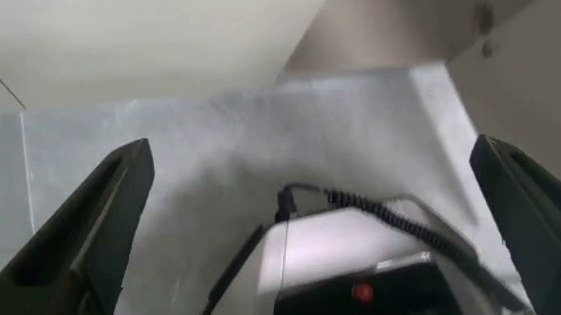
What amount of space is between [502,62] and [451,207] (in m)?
0.337

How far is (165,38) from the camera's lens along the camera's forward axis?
1.749 feet

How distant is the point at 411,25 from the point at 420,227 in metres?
0.433

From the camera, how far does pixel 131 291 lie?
76.2 centimetres

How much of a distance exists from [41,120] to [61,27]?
0.400 m

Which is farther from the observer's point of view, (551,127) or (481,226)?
(481,226)

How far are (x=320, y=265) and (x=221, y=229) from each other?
282mm

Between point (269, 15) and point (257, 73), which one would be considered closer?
point (269, 15)

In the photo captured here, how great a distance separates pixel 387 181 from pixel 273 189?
0.262 m

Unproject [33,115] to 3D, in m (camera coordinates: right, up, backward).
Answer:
(-0.454, 0.077, -0.785)

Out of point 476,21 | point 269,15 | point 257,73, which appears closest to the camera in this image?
point 269,15

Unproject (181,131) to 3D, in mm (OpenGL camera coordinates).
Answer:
(-199, 52, -853)

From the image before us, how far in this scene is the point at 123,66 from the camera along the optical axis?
1.892 ft

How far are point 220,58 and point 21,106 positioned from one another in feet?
1.000

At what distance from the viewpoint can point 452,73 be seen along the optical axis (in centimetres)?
92.8

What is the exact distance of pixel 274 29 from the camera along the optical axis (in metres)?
0.582

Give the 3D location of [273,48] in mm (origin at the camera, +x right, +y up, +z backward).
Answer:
(-12, 161, -637)

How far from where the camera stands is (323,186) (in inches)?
35.58

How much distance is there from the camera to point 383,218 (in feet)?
2.091

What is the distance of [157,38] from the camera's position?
52.9 centimetres

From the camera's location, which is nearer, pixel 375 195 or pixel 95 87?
pixel 95 87

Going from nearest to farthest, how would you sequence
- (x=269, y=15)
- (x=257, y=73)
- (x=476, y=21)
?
(x=269, y=15) < (x=257, y=73) < (x=476, y=21)

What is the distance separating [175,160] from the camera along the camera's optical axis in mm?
839
